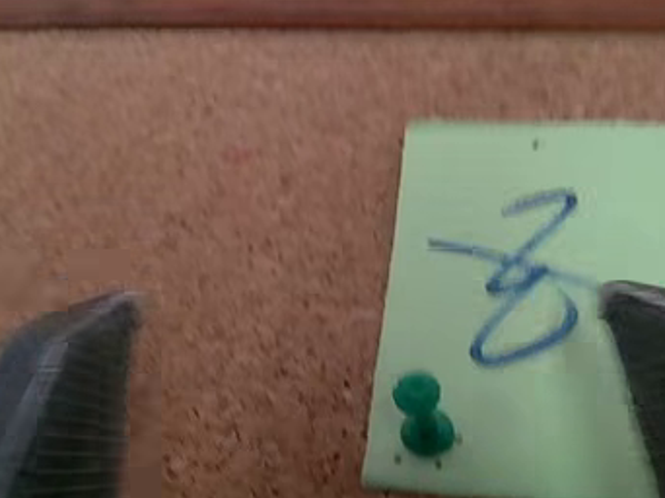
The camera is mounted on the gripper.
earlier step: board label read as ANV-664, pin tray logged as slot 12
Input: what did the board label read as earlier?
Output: ANV-664
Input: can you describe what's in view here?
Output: a cork board with a reddish brown strip along the top has a pale green note pinned to it with a green pushpin. the note has a loose blue pen scribble on it, and dark gripper fingers show at the left and right edges.
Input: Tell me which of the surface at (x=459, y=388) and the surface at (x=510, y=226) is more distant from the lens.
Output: surface at (x=510, y=226)
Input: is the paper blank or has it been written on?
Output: written on
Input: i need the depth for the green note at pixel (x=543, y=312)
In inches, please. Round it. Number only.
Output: 5
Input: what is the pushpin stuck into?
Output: it's stuck through the lower left part of the note, on the cork board.
